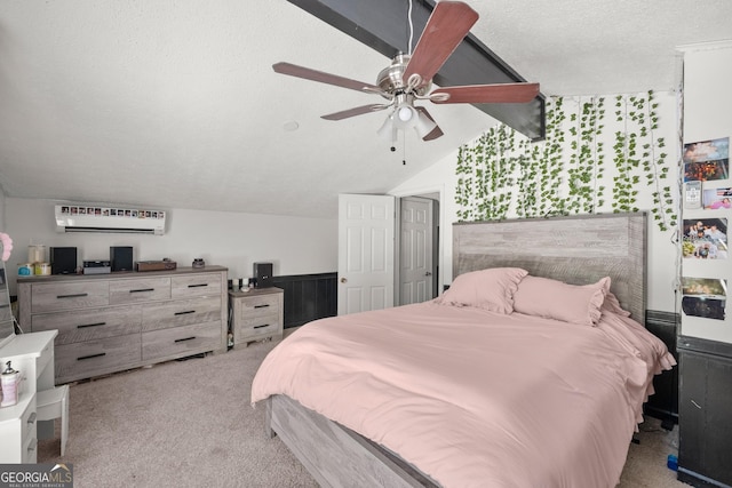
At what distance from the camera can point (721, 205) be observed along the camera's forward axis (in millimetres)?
1637

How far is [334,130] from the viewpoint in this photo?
9.09 ft

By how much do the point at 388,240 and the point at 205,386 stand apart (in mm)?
2580

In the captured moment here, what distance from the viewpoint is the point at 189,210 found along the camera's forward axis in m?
3.72

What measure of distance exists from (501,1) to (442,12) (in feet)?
2.59

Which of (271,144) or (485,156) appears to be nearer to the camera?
(271,144)

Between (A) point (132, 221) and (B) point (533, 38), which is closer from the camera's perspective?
(B) point (533, 38)

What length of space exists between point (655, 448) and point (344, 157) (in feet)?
10.8

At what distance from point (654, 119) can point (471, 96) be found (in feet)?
6.57

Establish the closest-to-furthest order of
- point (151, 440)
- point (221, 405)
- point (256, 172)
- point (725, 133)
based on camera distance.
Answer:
point (725, 133) < point (151, 440) < point (221, 405) < point (256, 172)

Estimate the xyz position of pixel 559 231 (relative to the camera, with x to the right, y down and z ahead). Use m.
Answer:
(1.75, -0.11, 2.82)

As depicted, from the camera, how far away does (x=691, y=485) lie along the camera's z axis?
67.5 inches

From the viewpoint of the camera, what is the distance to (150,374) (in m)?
2.96

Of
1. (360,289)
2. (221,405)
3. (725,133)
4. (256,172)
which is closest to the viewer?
(725,133)

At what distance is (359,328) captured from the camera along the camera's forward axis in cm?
204

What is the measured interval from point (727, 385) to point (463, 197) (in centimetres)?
244

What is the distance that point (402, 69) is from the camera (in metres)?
1.33

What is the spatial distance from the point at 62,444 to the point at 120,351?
1184 mm

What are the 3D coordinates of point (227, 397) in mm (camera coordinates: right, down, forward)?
(-1147, 1265, 2574)

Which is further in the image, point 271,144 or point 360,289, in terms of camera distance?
point 360,289

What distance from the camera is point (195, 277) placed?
334cm

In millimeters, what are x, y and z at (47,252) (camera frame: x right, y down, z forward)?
(-3032, 76, 2969)

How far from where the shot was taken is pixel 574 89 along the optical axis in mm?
2535
